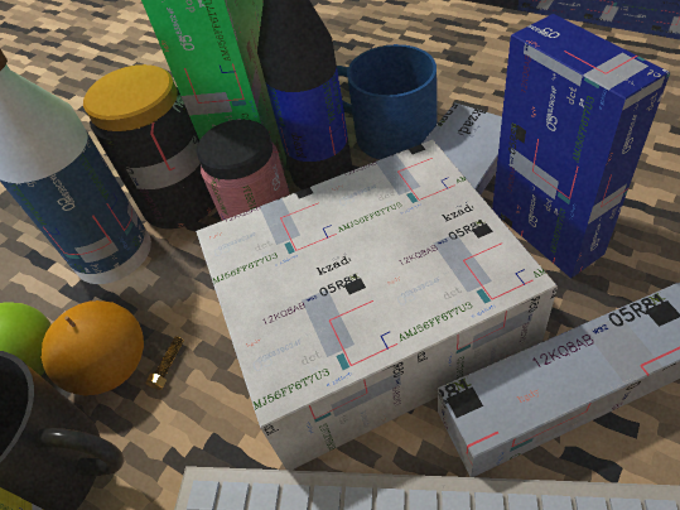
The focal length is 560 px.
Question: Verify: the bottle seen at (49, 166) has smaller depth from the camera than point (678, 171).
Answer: yes

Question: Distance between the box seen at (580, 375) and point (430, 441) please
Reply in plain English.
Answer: The estimated distance from point (430, 441) to the box seen at (580, 375) is 10.4 centimetres.

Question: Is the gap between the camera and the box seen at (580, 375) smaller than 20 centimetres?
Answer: no

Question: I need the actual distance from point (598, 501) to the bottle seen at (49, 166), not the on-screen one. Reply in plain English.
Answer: Straight-line distance, point (598, 501) to the bottle seen at (49, 166): 40.5 centimetres.

